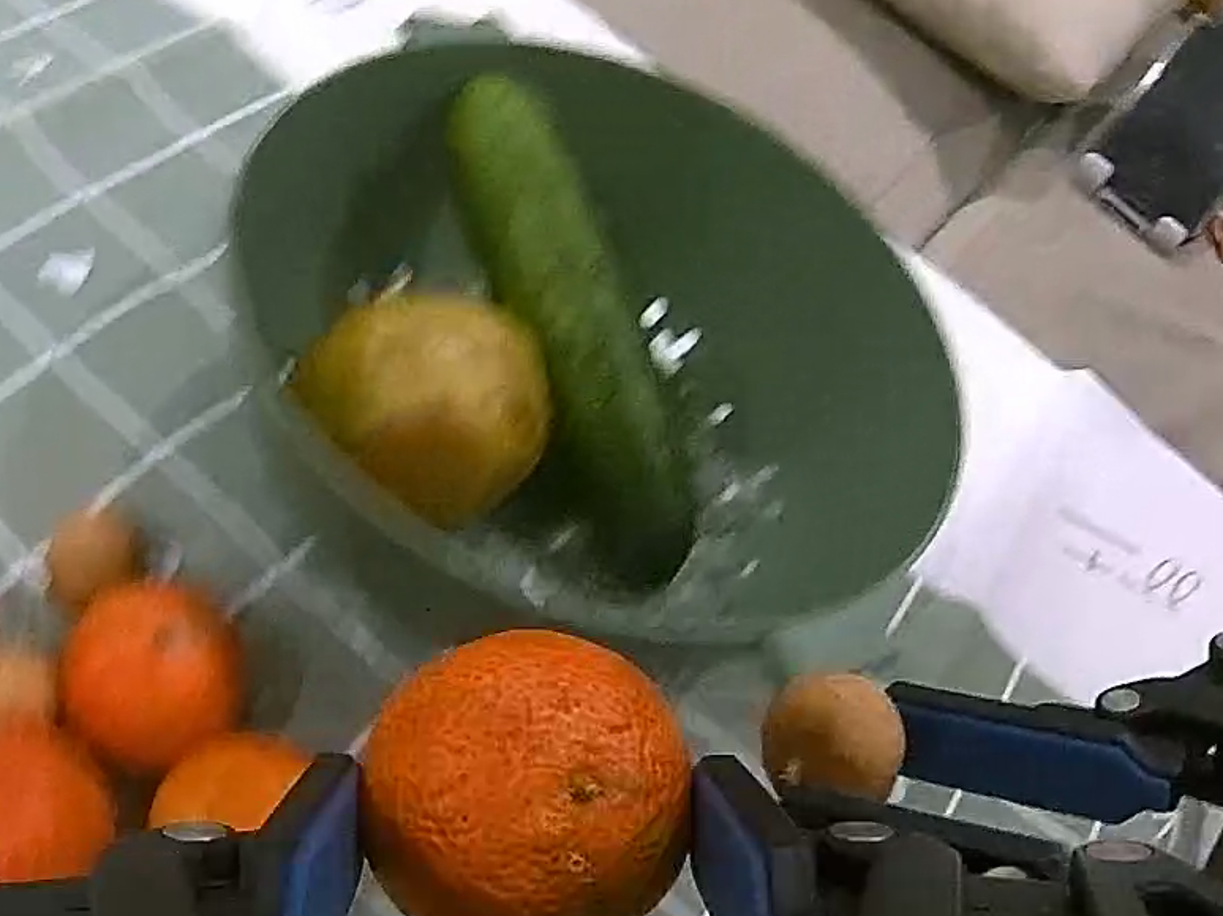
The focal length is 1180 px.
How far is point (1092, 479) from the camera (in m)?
0.419
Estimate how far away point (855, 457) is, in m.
0.328
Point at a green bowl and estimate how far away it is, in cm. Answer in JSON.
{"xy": [376, 114], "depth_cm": 31.8}
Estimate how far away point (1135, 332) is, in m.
0.500
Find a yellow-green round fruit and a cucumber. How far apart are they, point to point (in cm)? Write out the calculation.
Yellow-green round fruit: pixel (432, 406), depth ≈ 27.5 cm
Cucumber: pixel (566, 304), depth ≈ 31.1 cm
Difference in the image plane ≈ 4.4 cm
Depth difference = 31.1 - 27.5 = 3.6 cm
Total distance = sqrt(difference in the image plane^2 + depth difference^2) = sqrt(4.4^2 + 3.6^2) = 5.7 cm
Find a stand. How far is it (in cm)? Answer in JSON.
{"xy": [1190, 138], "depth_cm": 54.4}
